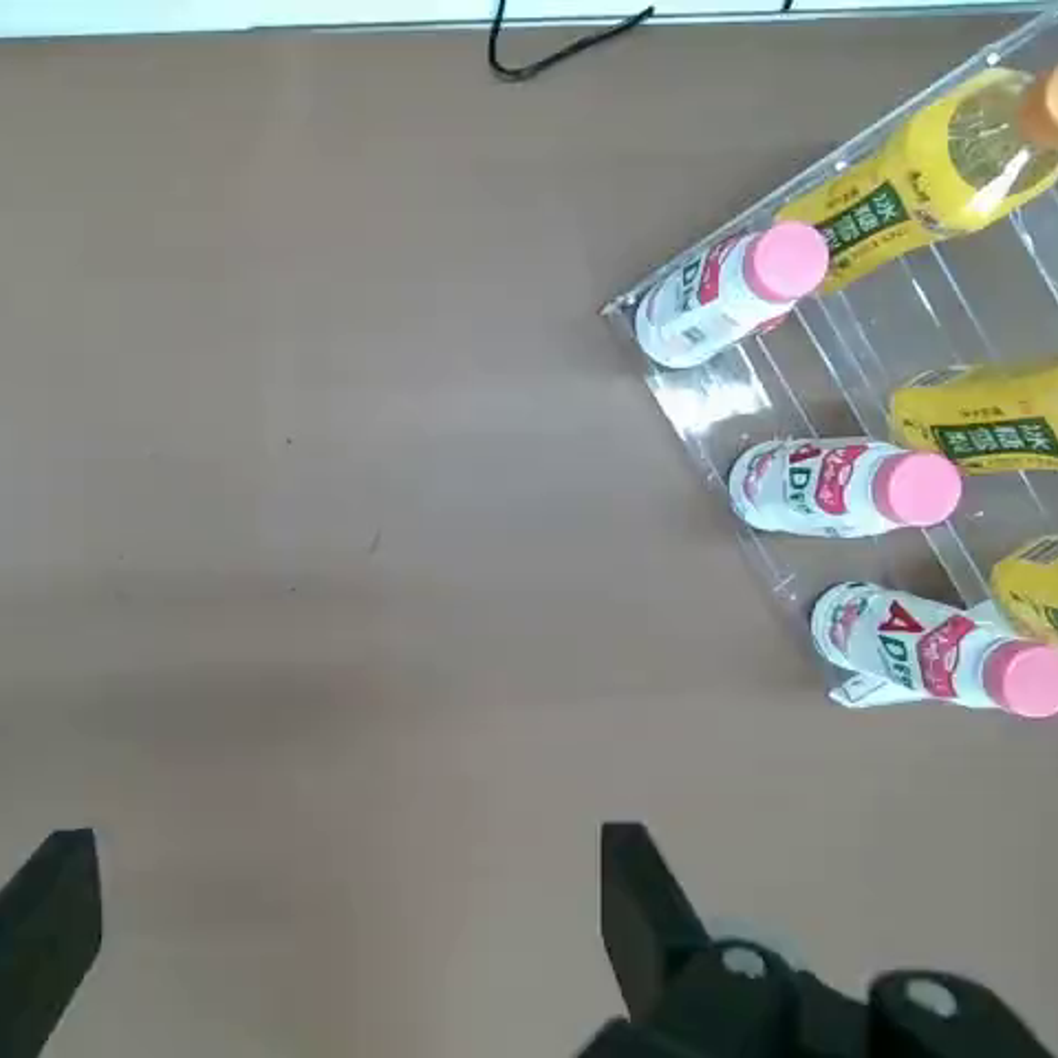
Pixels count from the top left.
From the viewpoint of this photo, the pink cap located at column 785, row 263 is 17 in away.
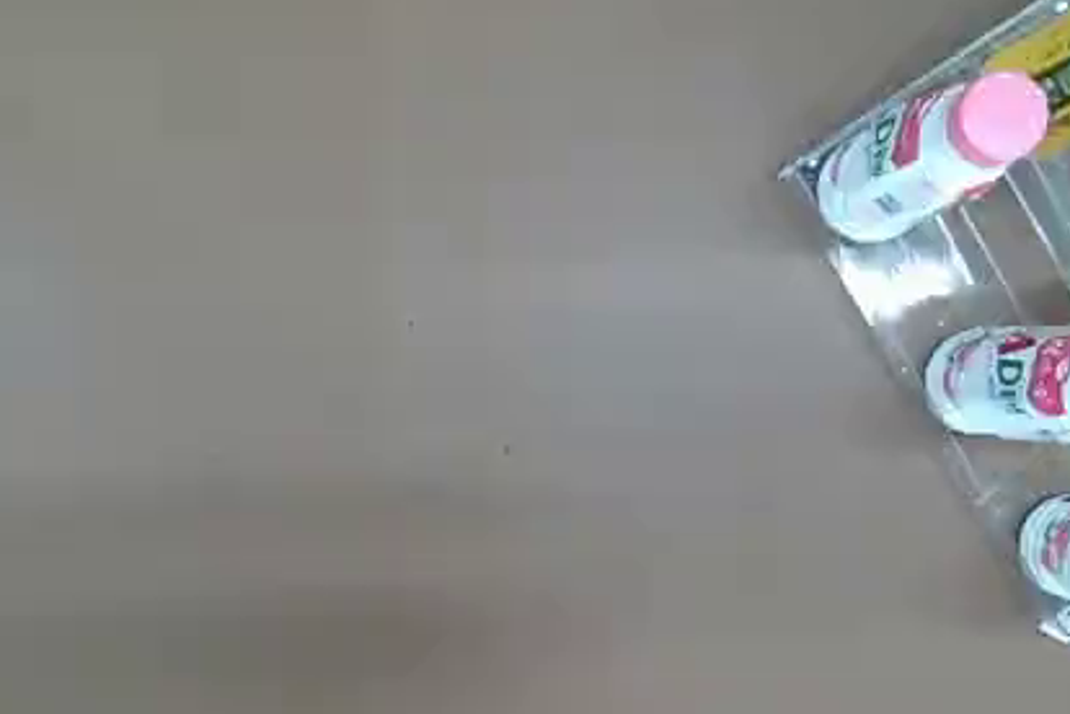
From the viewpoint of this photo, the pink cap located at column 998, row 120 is 17 in away.
